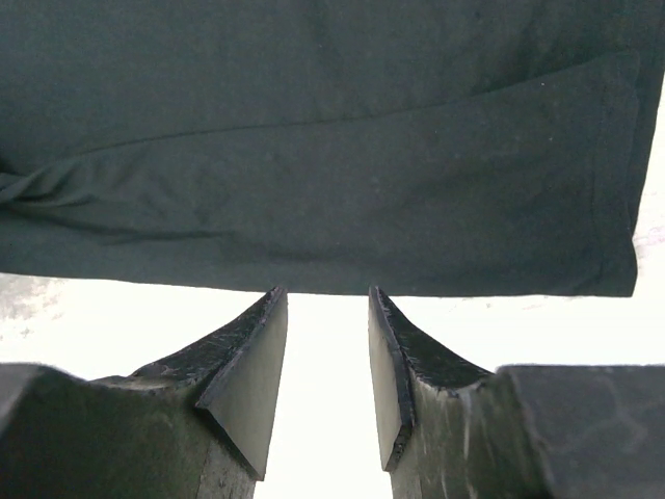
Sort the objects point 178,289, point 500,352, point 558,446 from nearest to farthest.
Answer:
point 558,446, point 500,352, point 178,289

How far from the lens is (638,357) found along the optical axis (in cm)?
26.0

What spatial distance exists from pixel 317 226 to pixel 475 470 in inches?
9.19

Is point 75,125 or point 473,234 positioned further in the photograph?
point 75,125

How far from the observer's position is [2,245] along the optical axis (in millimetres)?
307

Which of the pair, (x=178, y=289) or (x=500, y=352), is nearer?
(x=500, y=352)

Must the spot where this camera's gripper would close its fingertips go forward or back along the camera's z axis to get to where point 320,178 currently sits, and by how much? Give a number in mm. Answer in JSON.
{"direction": "forward", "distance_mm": 115}

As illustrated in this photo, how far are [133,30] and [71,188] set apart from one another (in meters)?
0.118

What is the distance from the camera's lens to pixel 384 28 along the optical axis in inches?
9.62

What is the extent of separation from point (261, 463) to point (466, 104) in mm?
222

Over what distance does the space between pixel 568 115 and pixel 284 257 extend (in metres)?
0.197

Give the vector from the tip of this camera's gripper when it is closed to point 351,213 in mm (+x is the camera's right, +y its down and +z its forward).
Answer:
(12, -40, 117)

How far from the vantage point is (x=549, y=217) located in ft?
0.825

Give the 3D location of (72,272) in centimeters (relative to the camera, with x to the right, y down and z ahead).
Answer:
(-20.2, 1.9, 30.4)

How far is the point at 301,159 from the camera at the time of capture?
0.863 feet

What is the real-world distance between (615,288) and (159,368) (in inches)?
10.73

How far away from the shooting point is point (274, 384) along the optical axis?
127 millimetres

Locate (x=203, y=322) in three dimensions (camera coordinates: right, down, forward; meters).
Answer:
(-0.100, 0.055, 0.297)

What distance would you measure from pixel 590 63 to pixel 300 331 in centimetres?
24.5

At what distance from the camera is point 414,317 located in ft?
0.903

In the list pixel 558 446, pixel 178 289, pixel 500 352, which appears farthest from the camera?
pixel 178 289

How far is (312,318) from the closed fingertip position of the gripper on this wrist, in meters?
0.140

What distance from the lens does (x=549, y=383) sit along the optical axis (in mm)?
33

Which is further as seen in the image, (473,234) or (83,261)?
(83,261)

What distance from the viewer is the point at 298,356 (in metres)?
0.292

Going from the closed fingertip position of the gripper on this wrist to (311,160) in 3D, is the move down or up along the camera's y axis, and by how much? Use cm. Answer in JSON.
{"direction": "up", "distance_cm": 7.4}

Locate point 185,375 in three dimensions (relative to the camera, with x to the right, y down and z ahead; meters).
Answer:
(-0.028, 0.023, 0.072)
